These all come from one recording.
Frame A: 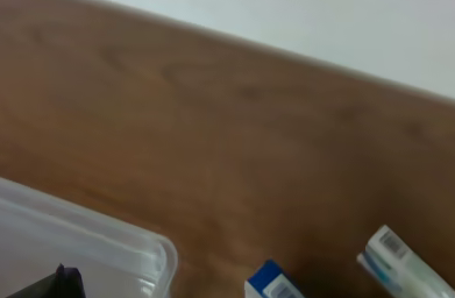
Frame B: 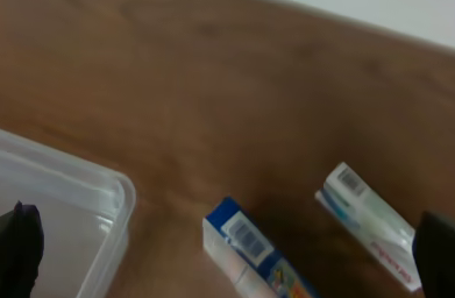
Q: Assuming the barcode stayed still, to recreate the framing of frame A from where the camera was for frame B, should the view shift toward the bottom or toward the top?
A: toward the top
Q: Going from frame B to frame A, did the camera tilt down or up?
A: up
